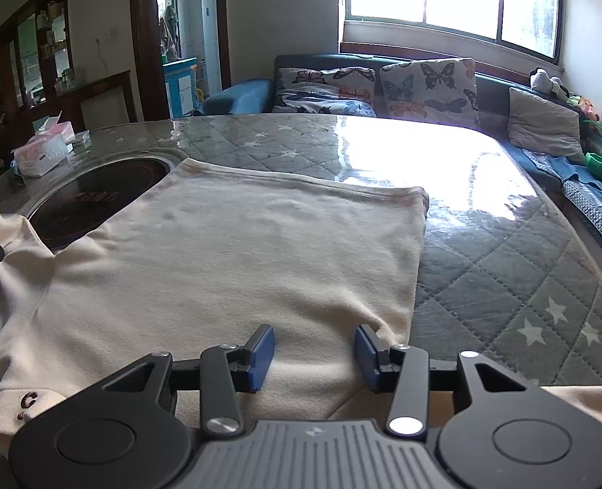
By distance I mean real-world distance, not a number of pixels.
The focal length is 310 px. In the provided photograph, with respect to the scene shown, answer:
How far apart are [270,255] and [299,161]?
181 millimetres

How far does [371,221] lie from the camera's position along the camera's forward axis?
24.6cm

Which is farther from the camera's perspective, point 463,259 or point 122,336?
point 463,259

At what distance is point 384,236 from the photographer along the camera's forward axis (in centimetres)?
22.8

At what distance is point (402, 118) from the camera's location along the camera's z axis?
5.367 ft

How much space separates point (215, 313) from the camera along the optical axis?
17.9cm

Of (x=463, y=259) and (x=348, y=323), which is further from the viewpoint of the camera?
(x=463, y=259)

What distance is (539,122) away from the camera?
141.5 cm

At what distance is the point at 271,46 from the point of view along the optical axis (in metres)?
1.775

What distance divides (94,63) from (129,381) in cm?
303.4

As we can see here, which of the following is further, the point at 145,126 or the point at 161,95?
the point at 161,95

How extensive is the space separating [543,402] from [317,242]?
189mm

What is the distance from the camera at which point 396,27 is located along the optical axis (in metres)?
1.975

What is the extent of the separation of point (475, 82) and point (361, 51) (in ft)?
2.845

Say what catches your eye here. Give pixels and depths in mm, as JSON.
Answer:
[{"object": "cream long-sleeved shirt", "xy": [230, 253], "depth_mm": 223}, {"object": "grey star-patterned cover", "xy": [524, 287], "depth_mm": 187}]

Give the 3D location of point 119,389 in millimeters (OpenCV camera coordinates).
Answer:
(-51, 39, 68)

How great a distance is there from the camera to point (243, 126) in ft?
1.635

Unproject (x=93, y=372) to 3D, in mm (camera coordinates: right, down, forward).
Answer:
(-122, 72, 139)
